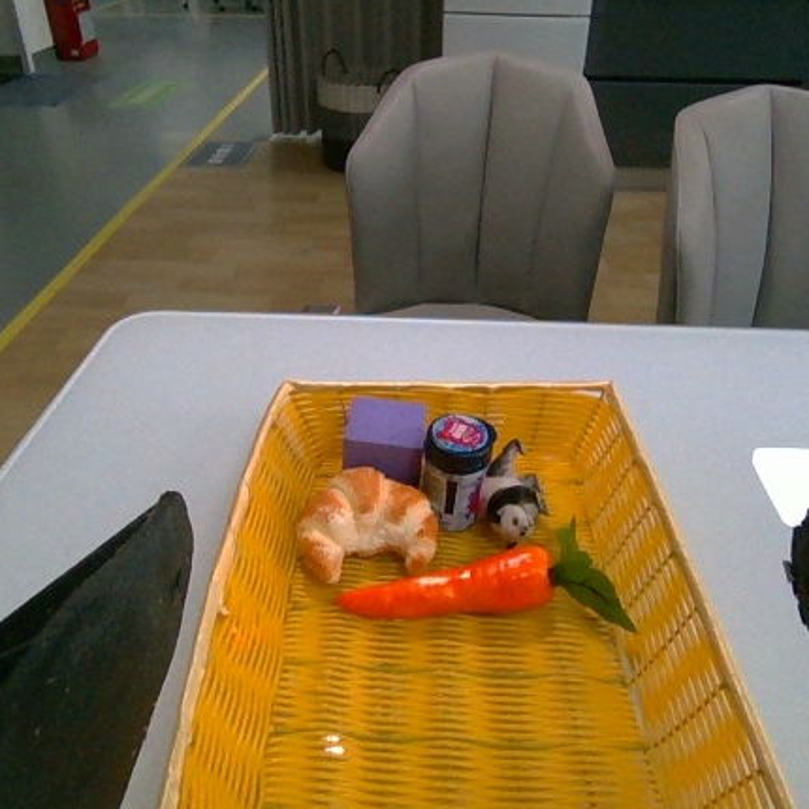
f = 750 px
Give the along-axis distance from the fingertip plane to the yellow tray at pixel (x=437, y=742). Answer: 17.7 centimeters.
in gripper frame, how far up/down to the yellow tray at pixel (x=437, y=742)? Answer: Down 31.9 centimeters.
